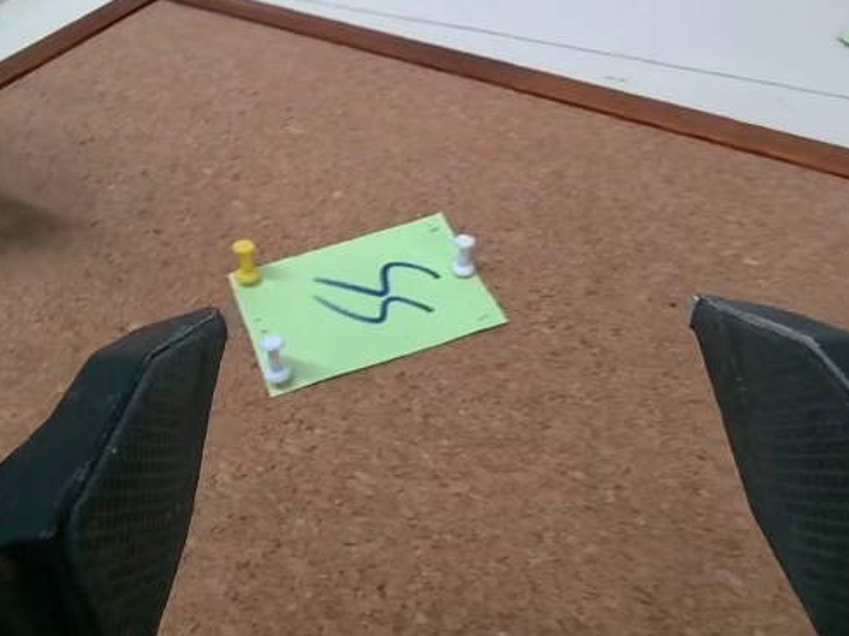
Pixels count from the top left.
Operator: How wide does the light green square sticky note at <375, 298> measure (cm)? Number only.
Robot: 6.6
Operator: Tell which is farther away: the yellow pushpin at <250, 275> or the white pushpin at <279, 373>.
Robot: yellow pushpin
